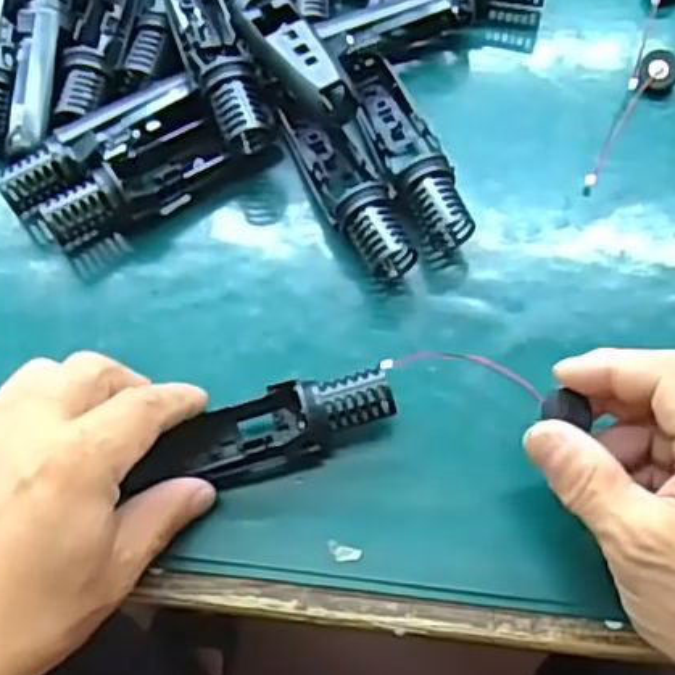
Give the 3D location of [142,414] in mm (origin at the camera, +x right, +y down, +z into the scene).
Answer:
(-73, 29, 339)

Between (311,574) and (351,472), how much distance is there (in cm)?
4.7

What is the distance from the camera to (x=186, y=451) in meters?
0.387

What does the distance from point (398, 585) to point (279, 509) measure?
0.198 ft

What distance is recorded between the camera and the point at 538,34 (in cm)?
50.0

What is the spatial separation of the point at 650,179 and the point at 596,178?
2.7 centimetres

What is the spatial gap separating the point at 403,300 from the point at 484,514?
0.362 ft

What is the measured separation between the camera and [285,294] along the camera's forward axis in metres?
0.430

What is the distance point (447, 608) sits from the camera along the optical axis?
367mm

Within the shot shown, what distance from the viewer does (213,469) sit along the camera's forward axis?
0.379 metres

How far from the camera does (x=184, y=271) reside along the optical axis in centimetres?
43.9

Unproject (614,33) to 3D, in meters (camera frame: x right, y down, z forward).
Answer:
(0.153, -0.169, 0.489)

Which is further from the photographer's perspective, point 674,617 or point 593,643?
point 593,643

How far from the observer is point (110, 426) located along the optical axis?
12.86 inches

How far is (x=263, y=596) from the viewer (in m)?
0.371

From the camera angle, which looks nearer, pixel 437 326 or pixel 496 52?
pixel 437 326

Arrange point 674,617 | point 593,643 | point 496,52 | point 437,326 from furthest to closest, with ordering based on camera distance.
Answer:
point 496,52 > point 437,326 > point 593,643 > point 674,617

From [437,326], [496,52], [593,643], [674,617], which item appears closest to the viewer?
[674,617]

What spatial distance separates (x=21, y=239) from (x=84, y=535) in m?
0.205

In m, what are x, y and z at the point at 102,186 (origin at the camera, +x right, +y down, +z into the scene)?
(-0.110, -0.071, 0.427)

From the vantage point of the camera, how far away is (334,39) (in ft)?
1.508

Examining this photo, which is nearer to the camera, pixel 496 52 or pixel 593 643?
pixel 593 643
